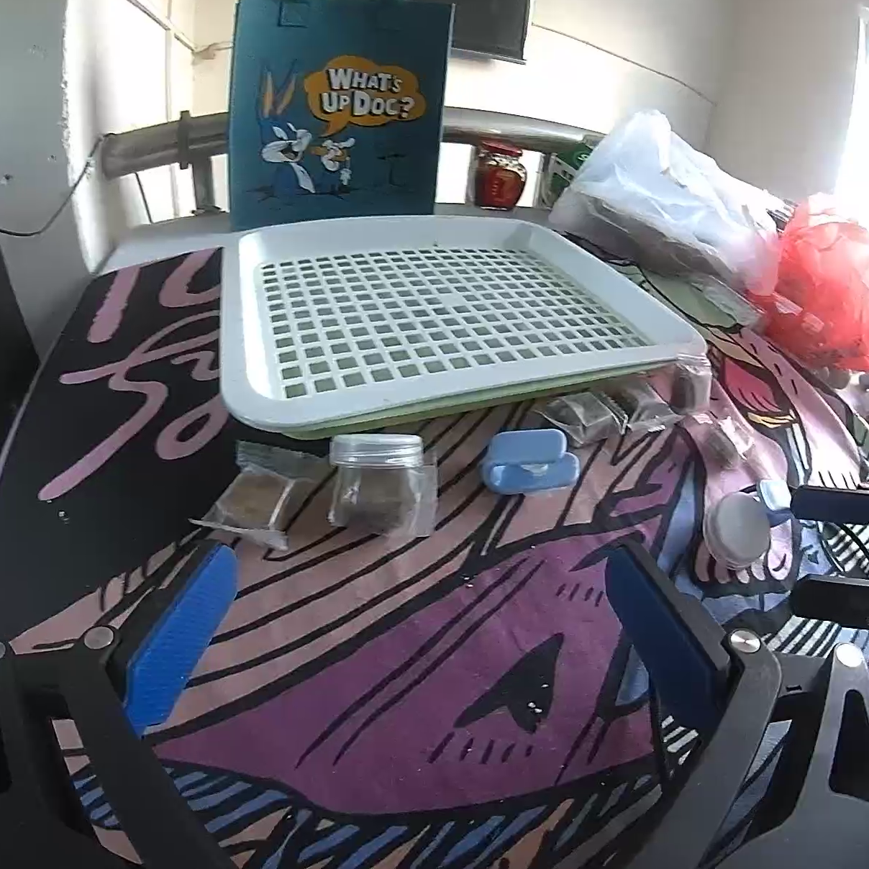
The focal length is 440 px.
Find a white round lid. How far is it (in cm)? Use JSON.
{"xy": [736, 528], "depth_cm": 17.4}
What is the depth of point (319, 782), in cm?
10.2
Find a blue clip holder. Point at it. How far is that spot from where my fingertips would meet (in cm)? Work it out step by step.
Where the fingertips would meet: at (418, 532), depth ≈ 13.1 cm
Blue clip holder: at (531, 470), depth ≈ 18.9 cm
Forward = object depth - fingertip depth = 18.9 - 13.1 = 5.8 cm
Right of the fingertips ≈ 5.0 cm
Down from the fingertips ≈ -1.1 cm
Distance = √(forward² + right² + down²) = √(5.8² + 5.0² + (-1.1)²) = 7.7 cm
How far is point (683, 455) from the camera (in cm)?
23.2
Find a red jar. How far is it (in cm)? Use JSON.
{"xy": [497, 175], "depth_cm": 56.1}
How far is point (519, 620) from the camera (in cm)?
15.3
